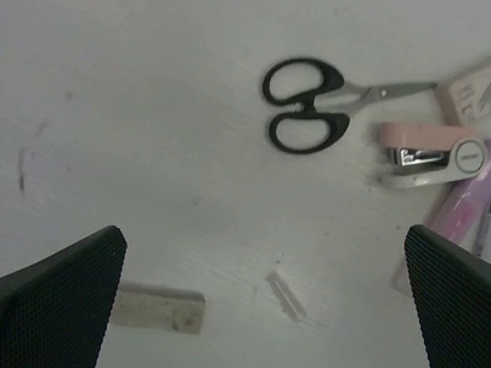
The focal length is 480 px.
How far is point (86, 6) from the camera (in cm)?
26.0
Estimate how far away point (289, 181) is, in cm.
29.7
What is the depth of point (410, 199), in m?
0.317
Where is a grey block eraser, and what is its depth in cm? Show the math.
Position in the image: (154, 309)
Edge pixels: (156, 328), (161, 287)
Size in the image = sqrt((161 - 156)**2 + (328 - 287)**2) = 41 px
True size ~ 2.4 cm
Depth = focal length * true size / size in the image = 480 * 2.4 / 41 = 28.1 cm
